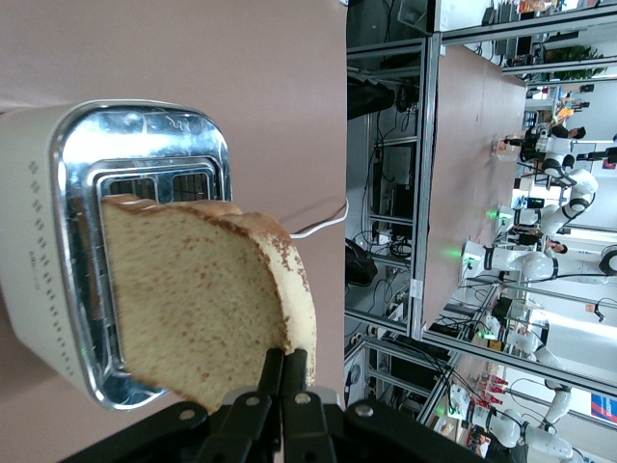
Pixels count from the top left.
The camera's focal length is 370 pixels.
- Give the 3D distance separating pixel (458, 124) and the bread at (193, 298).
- 164.6 cm
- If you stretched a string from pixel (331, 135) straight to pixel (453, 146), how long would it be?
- 96.7 cm
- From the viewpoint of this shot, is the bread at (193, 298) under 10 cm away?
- nope
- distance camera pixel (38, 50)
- 36.1 cm
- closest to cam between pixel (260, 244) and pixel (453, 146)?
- pixel (260, 244)
